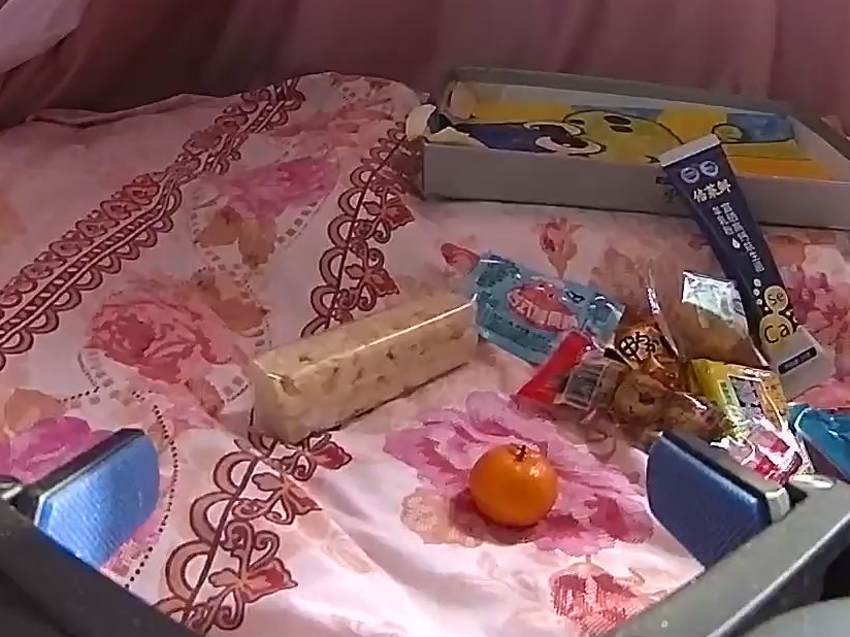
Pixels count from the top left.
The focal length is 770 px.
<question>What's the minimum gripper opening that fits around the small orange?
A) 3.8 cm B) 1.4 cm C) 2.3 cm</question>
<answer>A</answer>
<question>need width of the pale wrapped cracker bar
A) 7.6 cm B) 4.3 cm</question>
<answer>B</answer>
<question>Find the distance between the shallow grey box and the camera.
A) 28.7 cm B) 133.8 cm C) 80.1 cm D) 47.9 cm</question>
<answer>D</answer>
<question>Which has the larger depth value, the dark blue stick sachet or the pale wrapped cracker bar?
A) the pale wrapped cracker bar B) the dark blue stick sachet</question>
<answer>B</answer>
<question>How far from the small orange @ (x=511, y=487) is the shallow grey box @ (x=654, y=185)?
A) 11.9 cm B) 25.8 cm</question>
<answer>B</answer>
